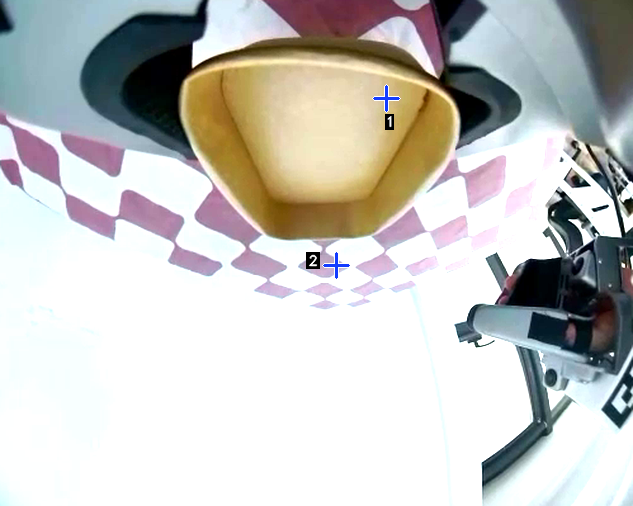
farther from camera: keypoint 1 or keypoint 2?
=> Keypoint 2.
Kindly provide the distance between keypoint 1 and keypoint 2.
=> 10.9 in.
